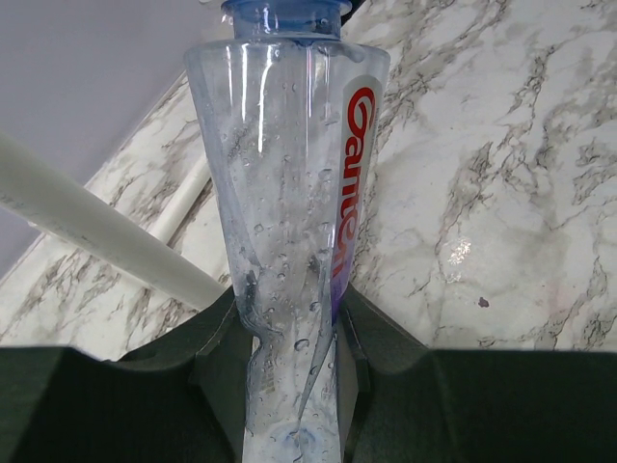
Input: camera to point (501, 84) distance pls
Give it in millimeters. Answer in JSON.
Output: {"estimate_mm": 415}
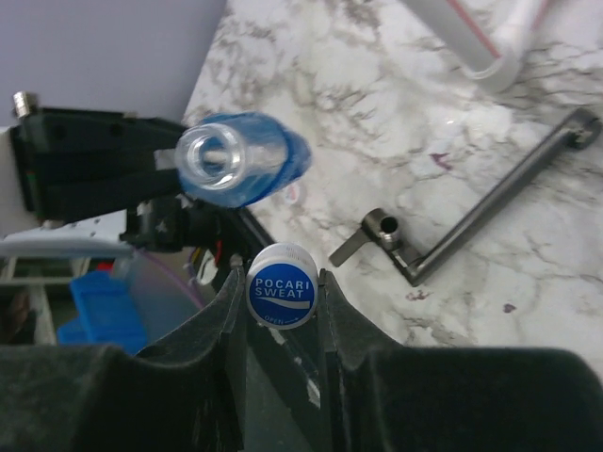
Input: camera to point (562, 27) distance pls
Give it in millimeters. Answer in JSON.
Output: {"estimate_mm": 293}
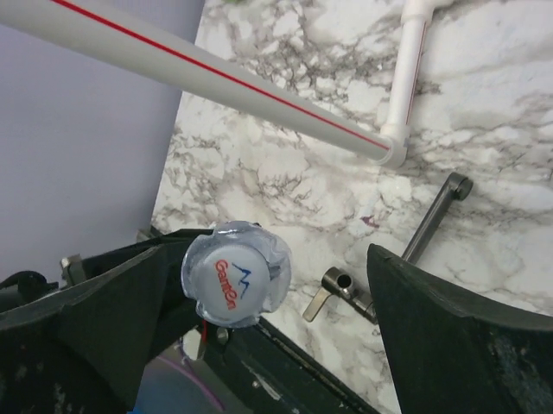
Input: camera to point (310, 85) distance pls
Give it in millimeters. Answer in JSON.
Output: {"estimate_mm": 506}
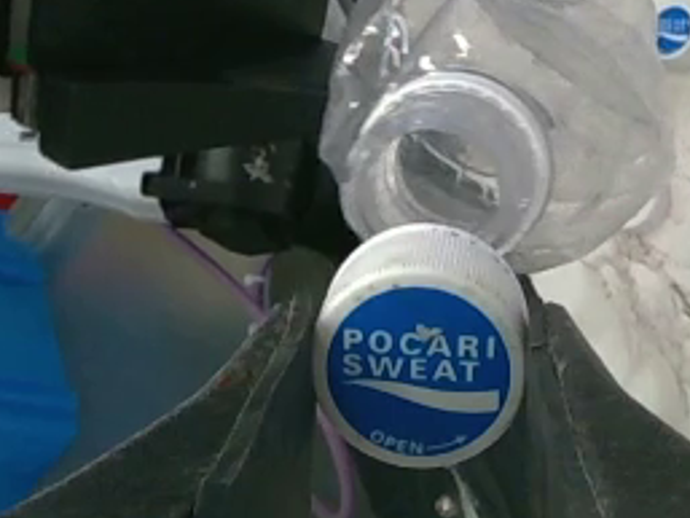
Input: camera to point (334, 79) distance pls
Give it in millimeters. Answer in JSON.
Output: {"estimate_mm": 206}
